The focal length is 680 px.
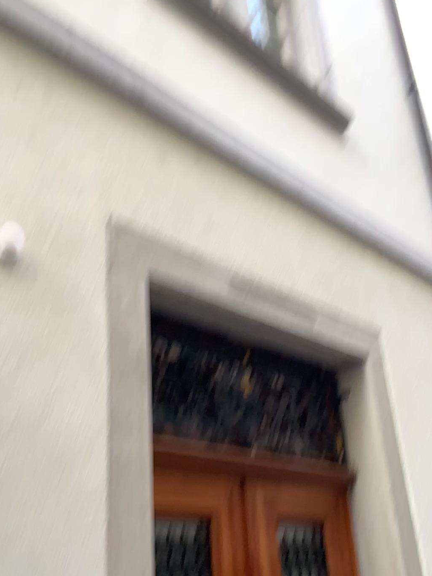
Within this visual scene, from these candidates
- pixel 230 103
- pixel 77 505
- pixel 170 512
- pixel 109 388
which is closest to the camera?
pixel 77 505

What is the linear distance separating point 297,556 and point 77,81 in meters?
2.39

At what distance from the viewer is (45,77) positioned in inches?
106

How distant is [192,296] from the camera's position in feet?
9.65

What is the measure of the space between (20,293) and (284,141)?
2.21m

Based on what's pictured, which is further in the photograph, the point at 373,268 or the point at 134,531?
the point at 373,268

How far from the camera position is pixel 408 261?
4696 mm

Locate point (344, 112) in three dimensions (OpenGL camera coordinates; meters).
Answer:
(0.91, 1.24, -4.79)

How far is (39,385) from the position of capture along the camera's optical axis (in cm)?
217

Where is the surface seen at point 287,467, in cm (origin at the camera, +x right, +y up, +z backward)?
(34, -87, -325)

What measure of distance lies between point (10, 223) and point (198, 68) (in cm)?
169

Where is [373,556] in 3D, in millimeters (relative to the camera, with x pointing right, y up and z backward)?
(797, -1366, -3394)

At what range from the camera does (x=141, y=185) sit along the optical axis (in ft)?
9.50

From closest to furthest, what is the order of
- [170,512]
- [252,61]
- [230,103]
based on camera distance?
1. [170,512]
2. [230,103]
3. [252,61]

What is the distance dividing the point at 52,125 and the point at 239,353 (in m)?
1.40

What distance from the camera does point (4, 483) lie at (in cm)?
196

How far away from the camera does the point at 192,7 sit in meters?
3.73

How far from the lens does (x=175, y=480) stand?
9.22ft

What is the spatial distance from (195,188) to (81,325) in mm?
1060

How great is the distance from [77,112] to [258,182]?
1.16 meters

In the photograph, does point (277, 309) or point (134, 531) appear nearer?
point (134, 531)

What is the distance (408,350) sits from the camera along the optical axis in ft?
14.1
